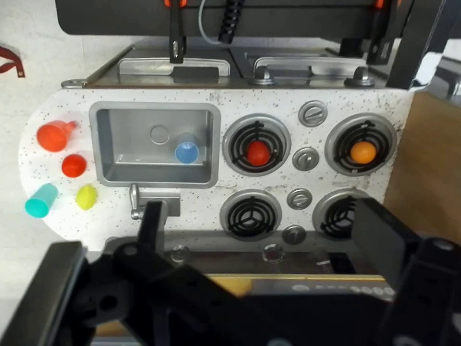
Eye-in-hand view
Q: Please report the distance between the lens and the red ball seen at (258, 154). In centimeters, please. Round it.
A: ~67 centimeters.
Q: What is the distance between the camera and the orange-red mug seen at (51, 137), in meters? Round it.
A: ~0.65 meters.
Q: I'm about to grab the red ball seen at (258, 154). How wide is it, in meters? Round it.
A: ~0.05 meters.
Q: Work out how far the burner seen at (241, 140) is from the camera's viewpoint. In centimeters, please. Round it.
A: ~68 centimeters.
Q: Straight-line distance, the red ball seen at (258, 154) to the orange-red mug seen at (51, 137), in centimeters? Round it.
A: ~38 centimeters.
